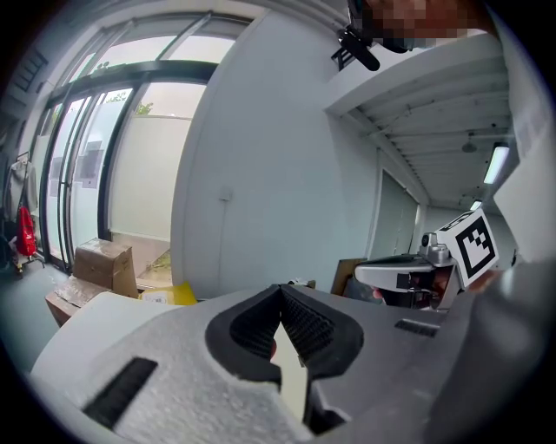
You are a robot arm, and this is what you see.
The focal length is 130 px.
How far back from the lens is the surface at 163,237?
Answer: It's 40.5 inches away.
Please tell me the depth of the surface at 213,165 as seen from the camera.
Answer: It's 33.6 inches away.
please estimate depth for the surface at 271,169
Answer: About 40.2 inches from the camera.
